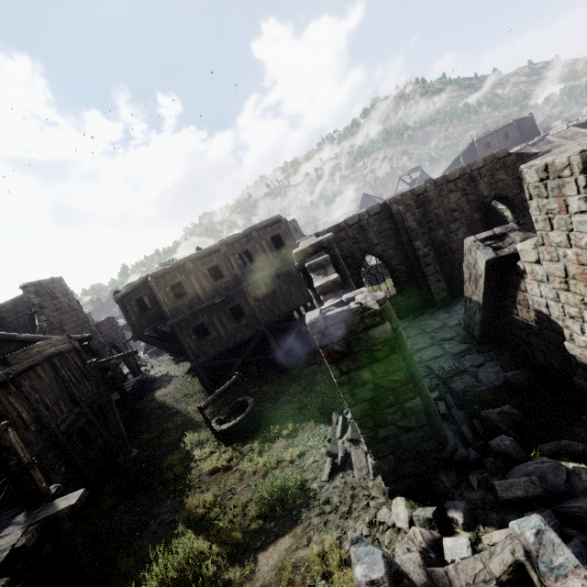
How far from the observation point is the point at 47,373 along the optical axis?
1161 cm

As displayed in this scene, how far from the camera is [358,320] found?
17.3ft

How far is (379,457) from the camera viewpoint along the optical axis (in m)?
5.91

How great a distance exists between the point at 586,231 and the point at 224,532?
31.2ft

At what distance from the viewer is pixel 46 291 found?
21453 mm

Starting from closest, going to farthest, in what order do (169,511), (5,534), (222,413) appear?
(5,534) → (169,511) → (222,413)

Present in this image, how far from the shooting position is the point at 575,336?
20.6ft

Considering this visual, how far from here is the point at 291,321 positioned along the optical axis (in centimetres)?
2184

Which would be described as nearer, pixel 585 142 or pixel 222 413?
pixel 585 142

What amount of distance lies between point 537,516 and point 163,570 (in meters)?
7.26

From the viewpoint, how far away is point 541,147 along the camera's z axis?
31.2 m

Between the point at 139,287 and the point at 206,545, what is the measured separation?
50.1 feet

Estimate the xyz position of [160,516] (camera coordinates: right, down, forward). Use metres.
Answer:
(-3.81, 6.42, 8.44)

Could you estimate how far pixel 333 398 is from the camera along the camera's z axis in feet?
41.3

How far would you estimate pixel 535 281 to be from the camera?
7.25 m

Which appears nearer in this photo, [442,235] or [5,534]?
[5,534]

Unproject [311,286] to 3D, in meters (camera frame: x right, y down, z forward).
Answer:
(0.65, -0.25, 10.62)

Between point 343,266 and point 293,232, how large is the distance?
1334 inches

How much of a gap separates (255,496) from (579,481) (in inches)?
275

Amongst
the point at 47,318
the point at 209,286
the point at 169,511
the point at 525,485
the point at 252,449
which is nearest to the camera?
the point at 525,485

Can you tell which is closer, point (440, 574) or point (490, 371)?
point (440, 574)

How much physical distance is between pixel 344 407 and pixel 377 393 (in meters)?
5.80

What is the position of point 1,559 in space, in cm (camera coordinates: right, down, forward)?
(-469, 427, 471)
